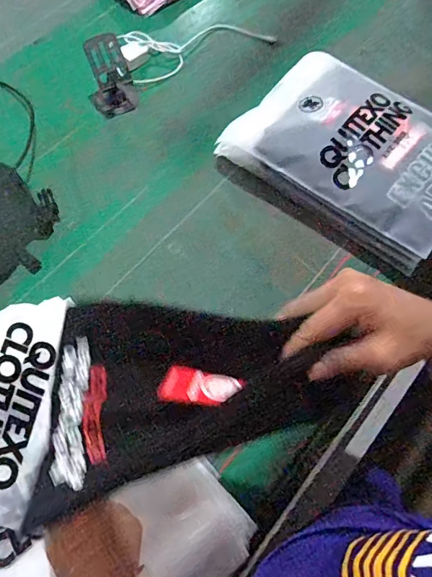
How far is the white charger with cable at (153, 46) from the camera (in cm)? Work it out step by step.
Edges: (132, 83), (277, 37)
Real size ≈ 28.9 cm
Size in pixels = √((277 - 132)² + (83 - 37)²) = 152 px
Focal length ≈ 440 px
Depth = focal length · real size / size in pixels = 440 · 28.9 / 152 = 83.7 cm
